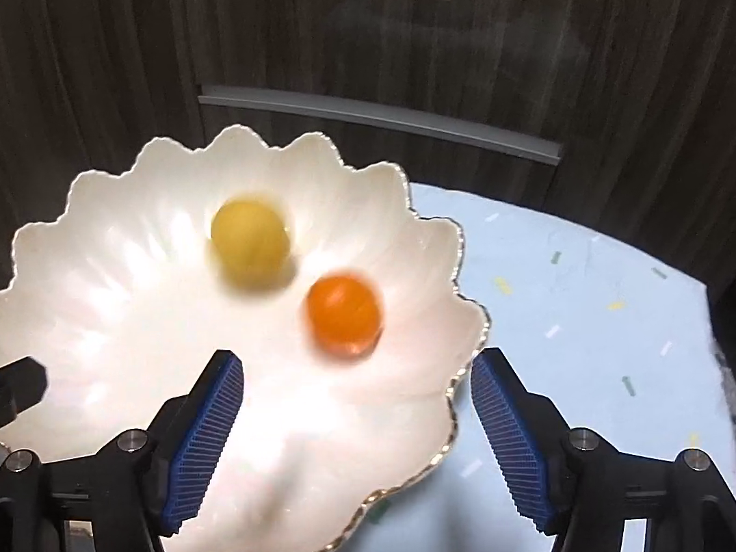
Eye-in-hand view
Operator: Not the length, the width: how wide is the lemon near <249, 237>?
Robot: about 4.8cm
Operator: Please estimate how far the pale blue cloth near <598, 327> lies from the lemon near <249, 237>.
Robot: about 24.4cm
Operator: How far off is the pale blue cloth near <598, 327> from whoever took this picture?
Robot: about 26.0cm
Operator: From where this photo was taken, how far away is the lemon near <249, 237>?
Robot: about 24.0cm
